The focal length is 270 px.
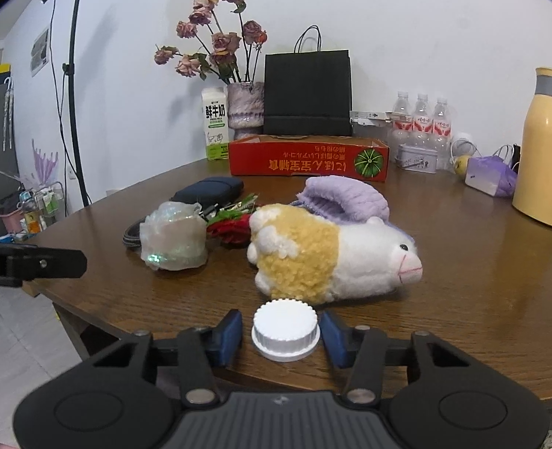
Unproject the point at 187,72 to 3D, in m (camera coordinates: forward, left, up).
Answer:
(0.681, 0.255, 0.445)

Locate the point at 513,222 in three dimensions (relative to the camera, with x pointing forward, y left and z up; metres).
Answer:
(0.333, -0.398, 0.017)

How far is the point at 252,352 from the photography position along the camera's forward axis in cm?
13.8

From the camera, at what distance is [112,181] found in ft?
4.155

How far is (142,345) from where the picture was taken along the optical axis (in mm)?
74

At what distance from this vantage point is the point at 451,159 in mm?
681

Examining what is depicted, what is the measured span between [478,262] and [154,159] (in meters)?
1.211

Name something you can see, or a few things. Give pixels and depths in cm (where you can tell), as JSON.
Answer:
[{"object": "flower vase", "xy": [245, 107], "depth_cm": 77.2}, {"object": "yellow thermos", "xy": [543, 148]}, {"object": "black paper bag", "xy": [307, 92], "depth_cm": 70.8}, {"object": "milk carton", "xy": [216, 125], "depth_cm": 79.3}, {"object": "crumpled clear plastic wrap", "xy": [175, 240]}, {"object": "red cardboard box", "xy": [307, 162], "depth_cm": 53.3}]

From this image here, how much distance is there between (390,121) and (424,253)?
0.517 m

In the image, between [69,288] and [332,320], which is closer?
[332,320]

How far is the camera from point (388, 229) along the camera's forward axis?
0.620 feet

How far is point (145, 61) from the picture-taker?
949 mm

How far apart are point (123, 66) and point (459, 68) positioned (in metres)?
1.355

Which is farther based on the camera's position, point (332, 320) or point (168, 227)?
point (168, 227)

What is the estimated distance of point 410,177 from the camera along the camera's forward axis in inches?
22.35

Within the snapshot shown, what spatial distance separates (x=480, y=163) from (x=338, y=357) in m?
0.622

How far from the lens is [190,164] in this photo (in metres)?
0.781

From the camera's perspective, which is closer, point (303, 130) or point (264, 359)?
point (264, 359)
